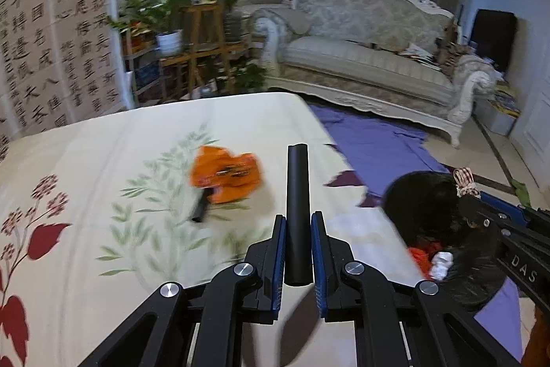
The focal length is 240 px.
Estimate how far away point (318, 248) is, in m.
0.091
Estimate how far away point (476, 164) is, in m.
1.456
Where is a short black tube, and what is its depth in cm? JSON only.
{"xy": [199, 210], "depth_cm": 21.9}
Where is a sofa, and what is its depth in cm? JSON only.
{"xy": [374, 55], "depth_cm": 149.2}
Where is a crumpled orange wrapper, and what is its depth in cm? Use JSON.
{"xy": [226, 179], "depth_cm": 22.9}
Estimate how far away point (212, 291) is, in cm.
6.3
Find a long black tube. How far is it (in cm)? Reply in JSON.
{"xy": [297, 209], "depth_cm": 12.3}
